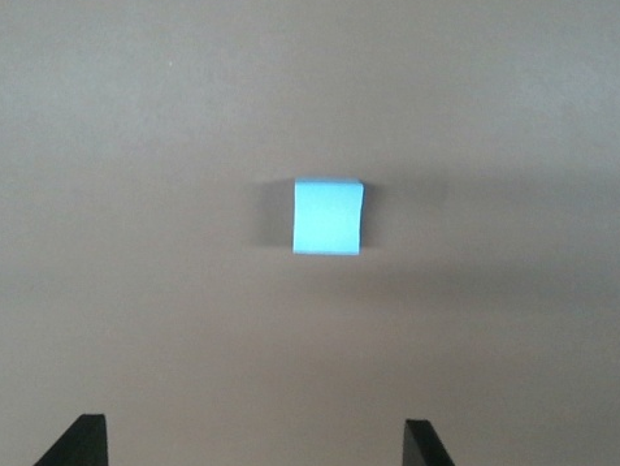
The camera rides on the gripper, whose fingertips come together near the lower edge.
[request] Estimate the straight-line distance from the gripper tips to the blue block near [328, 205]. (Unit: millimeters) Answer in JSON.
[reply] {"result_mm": 301}
